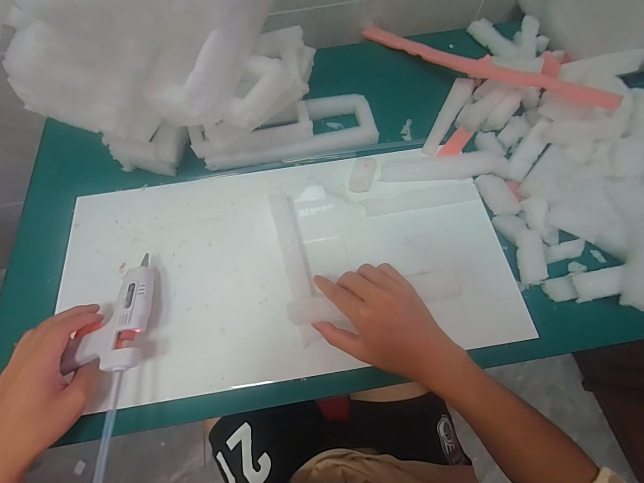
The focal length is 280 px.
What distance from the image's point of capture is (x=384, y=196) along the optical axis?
1.383 ft

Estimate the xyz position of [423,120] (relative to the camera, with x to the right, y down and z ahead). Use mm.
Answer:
(167, -200, 468)

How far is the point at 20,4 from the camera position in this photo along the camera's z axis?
0.19m

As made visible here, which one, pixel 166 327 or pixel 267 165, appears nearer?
pixel 166 327

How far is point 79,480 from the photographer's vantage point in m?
0.93

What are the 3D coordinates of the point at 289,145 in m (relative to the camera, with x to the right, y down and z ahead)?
(-0.051, -0.151, 0.444)

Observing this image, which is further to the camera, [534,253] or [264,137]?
[264,137]

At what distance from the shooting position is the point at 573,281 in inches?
14.06

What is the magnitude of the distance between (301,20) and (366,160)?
344 millimetres

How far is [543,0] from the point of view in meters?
0.50

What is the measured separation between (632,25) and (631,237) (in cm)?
28.9

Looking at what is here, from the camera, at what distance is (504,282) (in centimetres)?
37.0

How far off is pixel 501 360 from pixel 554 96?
0.38 meters

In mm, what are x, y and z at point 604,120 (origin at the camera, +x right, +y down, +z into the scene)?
(397, -170, 397)

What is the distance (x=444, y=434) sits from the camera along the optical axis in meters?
0.42

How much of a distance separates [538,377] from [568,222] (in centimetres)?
93.5

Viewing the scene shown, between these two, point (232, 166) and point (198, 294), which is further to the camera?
point (232, 166)

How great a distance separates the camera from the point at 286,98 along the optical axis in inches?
14.34

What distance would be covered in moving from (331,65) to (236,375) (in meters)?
0.54

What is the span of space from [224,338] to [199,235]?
0.15 meters

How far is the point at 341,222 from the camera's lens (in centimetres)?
40.9
